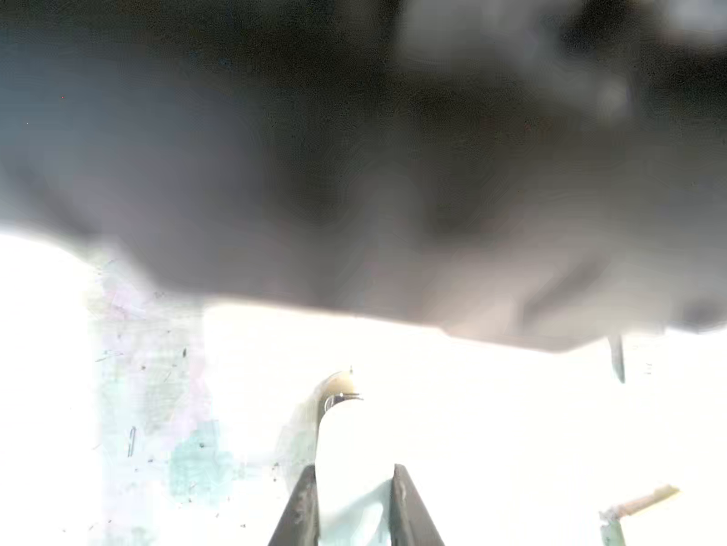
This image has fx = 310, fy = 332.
Operator: Estimate the real-world distance between point <216, 437> and point <7, 244>. Give it in inches. Reply in plain English.
Robot: About 4.6 inches, straight-line.
Operator: How far is point <569, 513> from where the picture was taken? Give it in inches. Reply in plain English.
Robot: 4.8 inches or so.
Operator: How far does point <92, 321> lie from the point of view of this shot? Give it in inches. Reply in plain English.
Robot: Depth: 4.9 inches.
Operator: From where this photo was taken, how far away is point <7, 244>? Give it in inches. Reply in plain English.
Robot: Close to 4.9 inches.
Operator: Camera distance of point <23, 512>? Give it in inches. Reply in plain English.
Robot: Its depth is about 4.9 inches.
Operator: distance point <569, 513> and point <689, 477>
Give it in inches. Reply in plain English.
Robot: Roughly 1.9 inches in a straight line.
